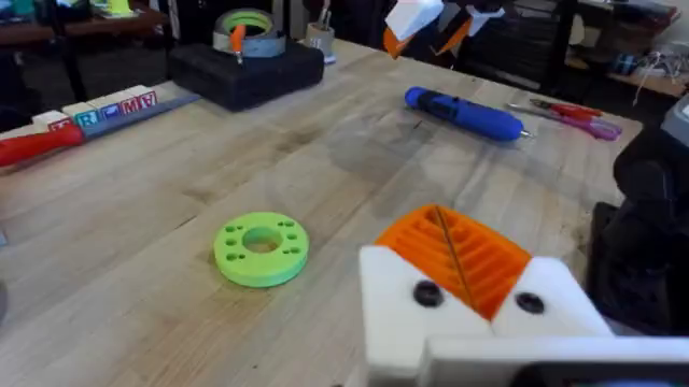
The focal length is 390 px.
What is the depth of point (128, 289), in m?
0.34
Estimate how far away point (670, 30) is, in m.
1.84
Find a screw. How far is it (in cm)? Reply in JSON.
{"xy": [426, 290], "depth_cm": 11.4}
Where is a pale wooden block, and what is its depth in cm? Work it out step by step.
Pixel: (82, 112)
Endpoints: (73, 104), (94, 123)
Apparent span = √((94 − 73)² + (123 − 104)²) = 28 px
Actual span ≈ 4.1 cm
Distance = focal length × actual span / apparent span = 390 × 4.1 / 28 = 57.1 cm
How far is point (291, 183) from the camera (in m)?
0.49
